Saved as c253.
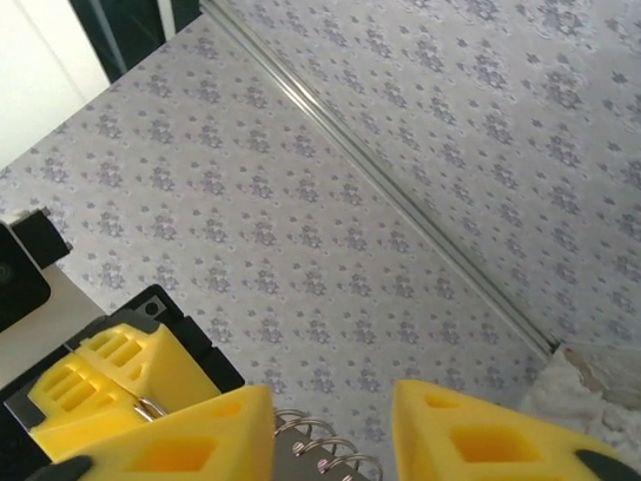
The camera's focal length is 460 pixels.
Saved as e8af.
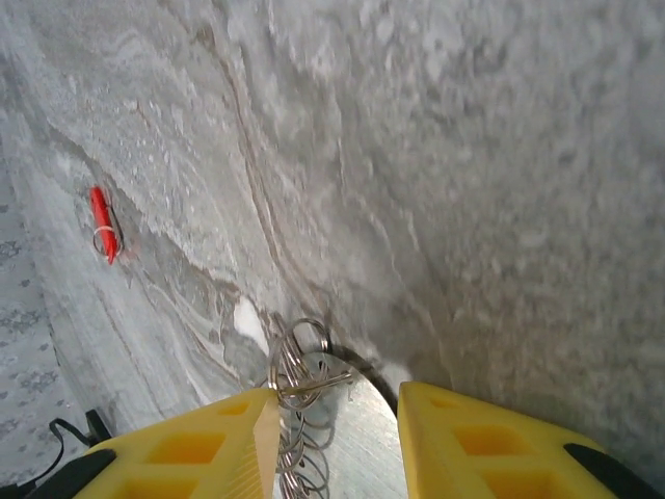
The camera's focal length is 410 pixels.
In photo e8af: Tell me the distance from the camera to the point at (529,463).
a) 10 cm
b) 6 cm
b)
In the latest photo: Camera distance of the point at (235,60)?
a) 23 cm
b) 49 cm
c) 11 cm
c)
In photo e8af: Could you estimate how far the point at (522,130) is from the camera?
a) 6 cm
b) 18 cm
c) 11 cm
a)
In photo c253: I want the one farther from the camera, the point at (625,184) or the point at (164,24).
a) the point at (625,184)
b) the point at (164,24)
b)
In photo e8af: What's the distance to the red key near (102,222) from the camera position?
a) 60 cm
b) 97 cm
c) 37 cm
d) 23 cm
d)
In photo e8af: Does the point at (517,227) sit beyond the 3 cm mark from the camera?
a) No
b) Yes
b)
